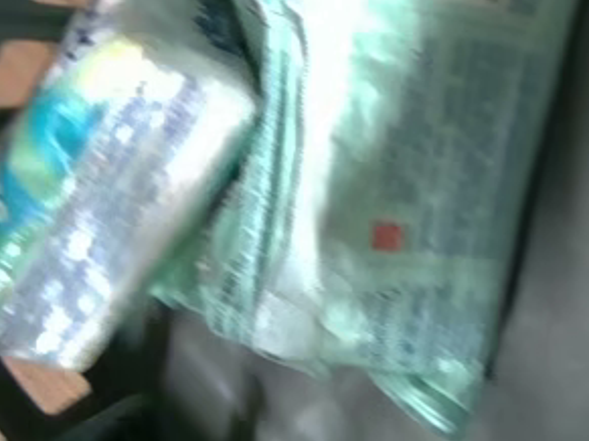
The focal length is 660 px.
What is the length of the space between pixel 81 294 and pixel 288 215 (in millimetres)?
45

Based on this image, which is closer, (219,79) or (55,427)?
(219,79)

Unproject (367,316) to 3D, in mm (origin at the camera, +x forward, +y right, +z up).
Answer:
(132, 15, -19)

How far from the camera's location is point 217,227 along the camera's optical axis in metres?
0.136

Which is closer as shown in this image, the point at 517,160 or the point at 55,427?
the point at 517,160

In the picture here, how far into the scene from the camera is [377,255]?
127mm

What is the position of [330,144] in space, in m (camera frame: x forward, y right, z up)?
(0.120, 0.007, 0.014)

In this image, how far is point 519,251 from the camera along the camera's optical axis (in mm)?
136

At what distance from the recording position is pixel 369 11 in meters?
0.110

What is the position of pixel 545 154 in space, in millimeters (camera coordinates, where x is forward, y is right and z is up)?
(127, 51, 13)

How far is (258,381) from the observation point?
0.182 m

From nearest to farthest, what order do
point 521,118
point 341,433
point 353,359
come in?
point 521,118
point 353,359
point 341,433

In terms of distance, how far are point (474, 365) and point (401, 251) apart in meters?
0.034

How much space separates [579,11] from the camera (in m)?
0.117

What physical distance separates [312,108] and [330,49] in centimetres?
1.1

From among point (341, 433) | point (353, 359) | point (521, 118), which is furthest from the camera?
point (341, 433)

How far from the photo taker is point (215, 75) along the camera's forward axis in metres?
0.122

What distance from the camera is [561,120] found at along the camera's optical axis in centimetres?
12.4

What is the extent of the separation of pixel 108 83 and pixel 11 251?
0.124ft

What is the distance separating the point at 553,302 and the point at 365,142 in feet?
0.183

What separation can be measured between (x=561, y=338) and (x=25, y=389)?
0.429 ft

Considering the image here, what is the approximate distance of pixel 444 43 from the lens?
0.362ft

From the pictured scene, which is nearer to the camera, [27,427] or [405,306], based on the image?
[405,306]
